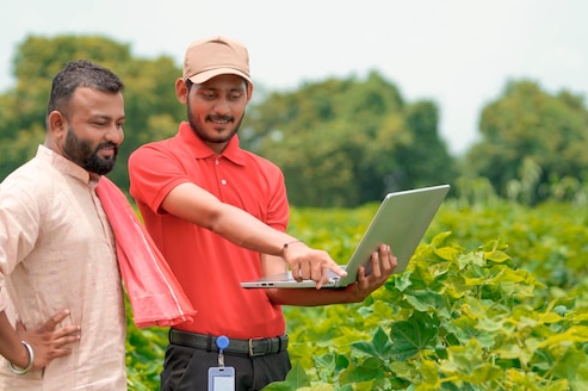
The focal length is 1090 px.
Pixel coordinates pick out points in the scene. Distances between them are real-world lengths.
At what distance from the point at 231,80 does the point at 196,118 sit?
165 millimetres

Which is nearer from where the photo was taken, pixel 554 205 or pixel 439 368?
pixel 439 368

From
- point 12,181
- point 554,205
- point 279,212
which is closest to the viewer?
point 12,181

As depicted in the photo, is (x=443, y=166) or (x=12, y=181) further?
(x=443, y=166)

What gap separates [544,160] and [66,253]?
63.6 metres

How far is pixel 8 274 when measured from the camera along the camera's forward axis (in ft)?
9.26

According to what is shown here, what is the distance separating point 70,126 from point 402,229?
95 centimetres

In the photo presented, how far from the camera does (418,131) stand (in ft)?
231

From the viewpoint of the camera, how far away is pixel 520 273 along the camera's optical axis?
3176mm

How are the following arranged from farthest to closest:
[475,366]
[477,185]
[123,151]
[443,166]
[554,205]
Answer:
[443,166] → [123,151] → [554,205] → [477,185] → [475,366]

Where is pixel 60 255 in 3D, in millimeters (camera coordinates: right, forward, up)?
(-610, 2829, -157)

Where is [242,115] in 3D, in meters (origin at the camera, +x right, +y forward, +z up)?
(-0.16, 3.43, 0.25)

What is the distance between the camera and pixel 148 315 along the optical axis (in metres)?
2.93

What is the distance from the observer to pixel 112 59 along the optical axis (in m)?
63.7

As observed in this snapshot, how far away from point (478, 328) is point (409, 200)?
1.70 feet

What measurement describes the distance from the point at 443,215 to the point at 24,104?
50.1 m

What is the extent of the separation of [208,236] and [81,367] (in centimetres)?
66

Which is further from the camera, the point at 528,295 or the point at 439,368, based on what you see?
the point at 528,295

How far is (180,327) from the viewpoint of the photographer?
3.32 metres

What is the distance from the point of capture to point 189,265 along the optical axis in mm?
3300

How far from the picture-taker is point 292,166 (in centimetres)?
6342

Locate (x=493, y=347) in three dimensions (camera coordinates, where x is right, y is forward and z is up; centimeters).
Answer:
(47, 259, -36)

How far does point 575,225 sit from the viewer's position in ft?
30.8
